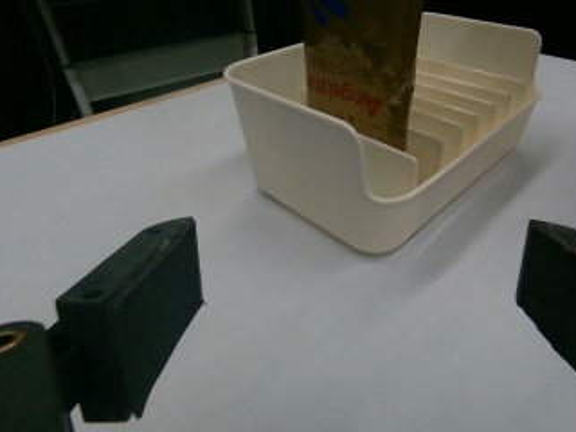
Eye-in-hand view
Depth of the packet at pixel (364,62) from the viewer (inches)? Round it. approx. 9 in
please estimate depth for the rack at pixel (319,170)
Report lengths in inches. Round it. approx. 9 in
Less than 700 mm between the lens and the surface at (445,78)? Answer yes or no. yes
